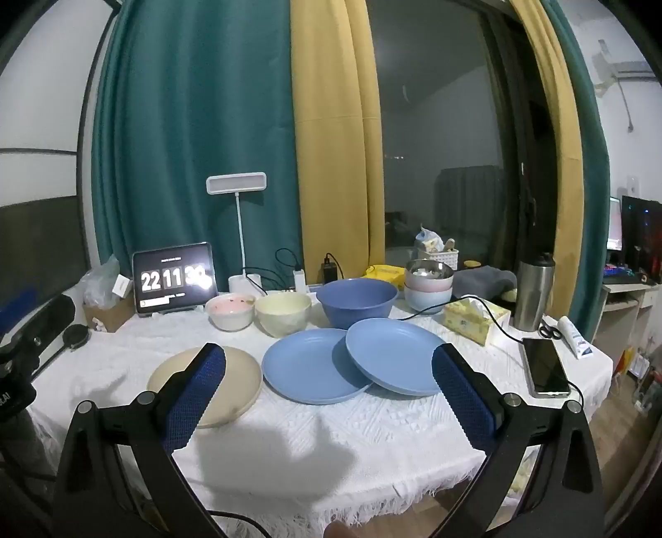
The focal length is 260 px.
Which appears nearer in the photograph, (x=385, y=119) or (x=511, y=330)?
(x=511, y=330)

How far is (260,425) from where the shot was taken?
28.2 cm

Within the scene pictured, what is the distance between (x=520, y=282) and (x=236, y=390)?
0.561 meters

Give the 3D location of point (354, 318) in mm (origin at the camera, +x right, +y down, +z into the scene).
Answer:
(48, 85, 451)

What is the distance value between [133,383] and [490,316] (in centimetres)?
65.4

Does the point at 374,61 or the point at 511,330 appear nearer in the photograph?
the point at 511,330

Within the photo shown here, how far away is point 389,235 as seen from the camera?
1002 millimetres

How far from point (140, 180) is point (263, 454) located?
2.481ft

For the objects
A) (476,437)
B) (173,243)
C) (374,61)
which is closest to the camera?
(476,437)

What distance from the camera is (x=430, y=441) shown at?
0.237 m

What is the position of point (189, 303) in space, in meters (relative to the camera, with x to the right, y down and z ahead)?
(-0.372, 0.090, 0.610)

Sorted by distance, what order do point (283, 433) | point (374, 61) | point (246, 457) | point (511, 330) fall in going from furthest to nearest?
point (374, 61)
point (511, 330)
point (283, 433)
point (246, 457)

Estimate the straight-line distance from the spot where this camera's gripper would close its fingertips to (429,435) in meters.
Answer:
0.239

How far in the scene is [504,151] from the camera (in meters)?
0.994

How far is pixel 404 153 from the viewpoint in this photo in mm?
968

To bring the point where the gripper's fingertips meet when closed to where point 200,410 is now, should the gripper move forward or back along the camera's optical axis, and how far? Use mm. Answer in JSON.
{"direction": "back", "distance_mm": 53}

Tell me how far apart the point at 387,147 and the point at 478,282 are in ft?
2.175

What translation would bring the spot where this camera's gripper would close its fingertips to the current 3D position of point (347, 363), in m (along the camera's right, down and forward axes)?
(0.032, 0.120, 0.280)

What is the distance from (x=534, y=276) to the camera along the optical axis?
372 mm

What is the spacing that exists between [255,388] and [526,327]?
1.746ft

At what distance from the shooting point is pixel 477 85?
3.044ft

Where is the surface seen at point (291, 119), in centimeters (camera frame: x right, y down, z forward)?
(-10.1, -42.0, 61.7)

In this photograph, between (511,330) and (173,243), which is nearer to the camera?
(511,330)

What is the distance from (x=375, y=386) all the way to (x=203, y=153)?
71.6 centimetres

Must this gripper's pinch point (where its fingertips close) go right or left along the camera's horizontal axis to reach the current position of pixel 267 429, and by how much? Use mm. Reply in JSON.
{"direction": "left", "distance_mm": 79}

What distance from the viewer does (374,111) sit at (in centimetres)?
56.4

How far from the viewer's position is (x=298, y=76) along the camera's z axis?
540 mm
